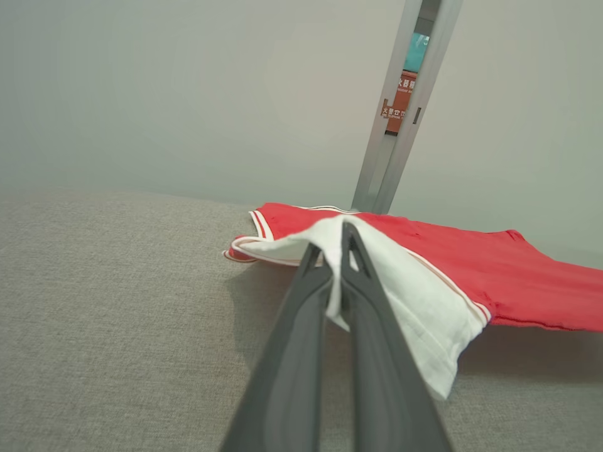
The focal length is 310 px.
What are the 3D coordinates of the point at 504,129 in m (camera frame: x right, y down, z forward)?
(0.461, -0.219, 0.648)

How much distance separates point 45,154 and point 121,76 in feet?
0.78

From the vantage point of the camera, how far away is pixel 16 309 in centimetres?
22.0

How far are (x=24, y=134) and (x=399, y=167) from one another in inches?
30.60

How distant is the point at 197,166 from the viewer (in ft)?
2.19

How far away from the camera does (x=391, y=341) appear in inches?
2.52

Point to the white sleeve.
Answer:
[414, 294]

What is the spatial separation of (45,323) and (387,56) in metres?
0.63

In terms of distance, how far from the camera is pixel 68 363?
19.4 centimetres

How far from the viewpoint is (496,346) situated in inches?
9.97

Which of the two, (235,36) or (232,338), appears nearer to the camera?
(232,338)

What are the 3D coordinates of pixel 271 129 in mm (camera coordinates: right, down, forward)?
(-63, -201, 633)

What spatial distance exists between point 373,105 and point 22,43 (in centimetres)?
64.9

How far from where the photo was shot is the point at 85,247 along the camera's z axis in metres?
0.28

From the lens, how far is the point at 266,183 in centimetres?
69.5

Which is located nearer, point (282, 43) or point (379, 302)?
point (379, 302)

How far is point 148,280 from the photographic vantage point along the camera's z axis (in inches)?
10.29

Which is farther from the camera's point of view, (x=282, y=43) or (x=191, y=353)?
(x=282, y=43)
